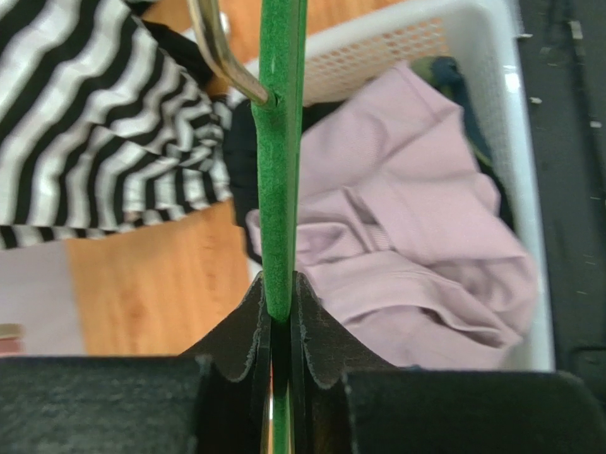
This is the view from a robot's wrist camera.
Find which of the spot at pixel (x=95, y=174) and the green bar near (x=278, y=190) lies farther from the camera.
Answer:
spot at pixel (x=95, y=174)
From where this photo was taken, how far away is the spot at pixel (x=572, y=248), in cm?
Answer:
40.2
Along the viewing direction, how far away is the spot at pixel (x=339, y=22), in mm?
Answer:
485
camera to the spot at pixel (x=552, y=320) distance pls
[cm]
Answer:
41.3
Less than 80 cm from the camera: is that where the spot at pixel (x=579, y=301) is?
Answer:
Yes.
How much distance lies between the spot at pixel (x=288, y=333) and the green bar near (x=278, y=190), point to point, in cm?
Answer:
3.1
